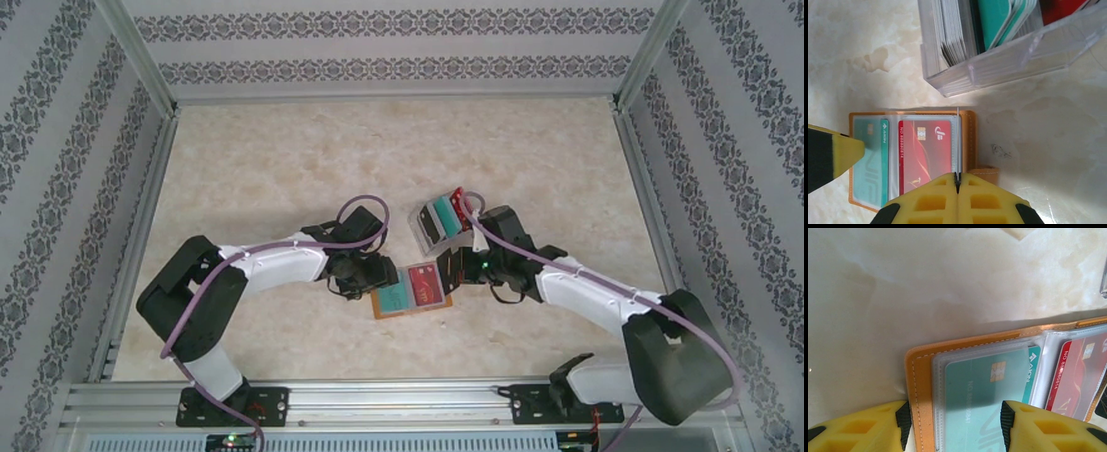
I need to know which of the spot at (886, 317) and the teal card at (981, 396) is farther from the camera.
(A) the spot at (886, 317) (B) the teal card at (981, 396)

(B) the teal card at (981, 396)

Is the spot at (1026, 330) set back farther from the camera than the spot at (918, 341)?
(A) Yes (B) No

(A) Yes

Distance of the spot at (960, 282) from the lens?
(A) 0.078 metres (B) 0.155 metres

(A) 0.078 metres

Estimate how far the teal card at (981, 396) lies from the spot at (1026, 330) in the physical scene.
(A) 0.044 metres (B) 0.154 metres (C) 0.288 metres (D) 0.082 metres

(A) 0.044 metres

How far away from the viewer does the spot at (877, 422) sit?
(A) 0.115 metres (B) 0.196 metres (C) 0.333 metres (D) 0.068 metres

(D) 0.068 metres

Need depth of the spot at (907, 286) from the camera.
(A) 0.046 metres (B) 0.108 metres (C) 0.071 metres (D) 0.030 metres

(C) 0.071 metres

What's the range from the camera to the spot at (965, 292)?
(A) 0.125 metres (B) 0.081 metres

(B) 0.081 metres

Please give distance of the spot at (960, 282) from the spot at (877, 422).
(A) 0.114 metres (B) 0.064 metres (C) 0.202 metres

(B) 0.064 metres

